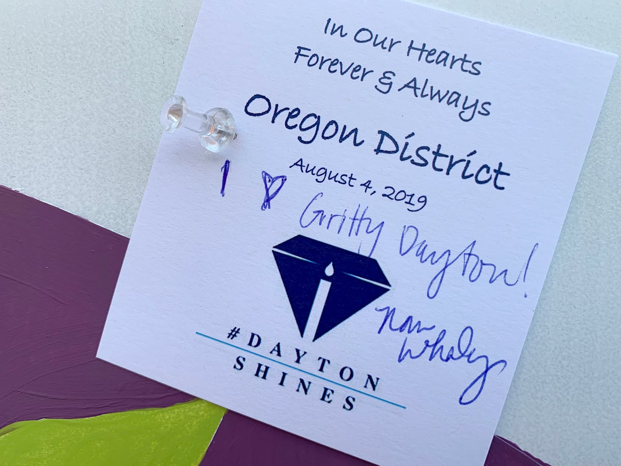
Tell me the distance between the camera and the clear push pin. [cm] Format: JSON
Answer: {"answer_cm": 13.3}
